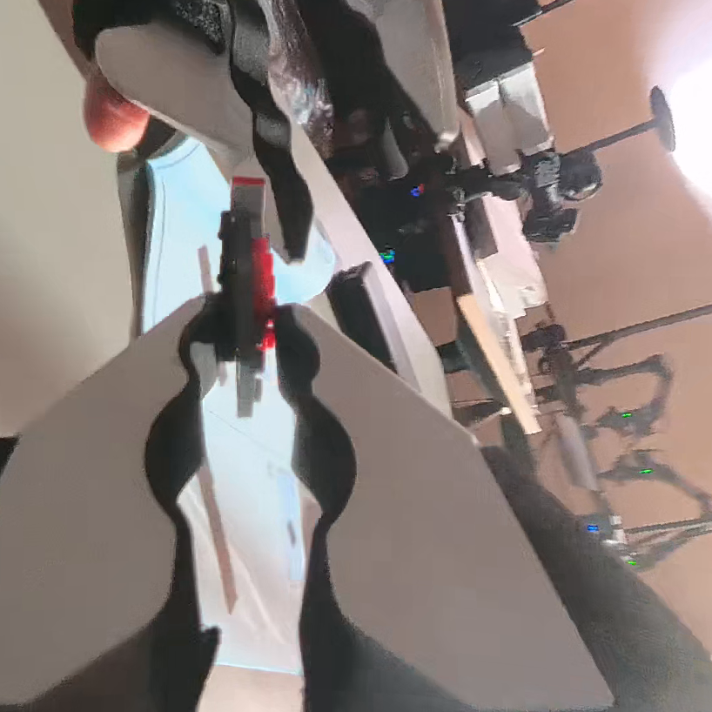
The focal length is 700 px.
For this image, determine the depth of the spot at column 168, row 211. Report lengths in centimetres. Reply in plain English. 28.9 cm or so.
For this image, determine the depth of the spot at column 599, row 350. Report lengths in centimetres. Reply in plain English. 353.0 cm or so.
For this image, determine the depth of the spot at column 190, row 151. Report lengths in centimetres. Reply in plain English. 29.3 cm or so.
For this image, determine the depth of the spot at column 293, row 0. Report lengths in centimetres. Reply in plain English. 116.7 cm or so.
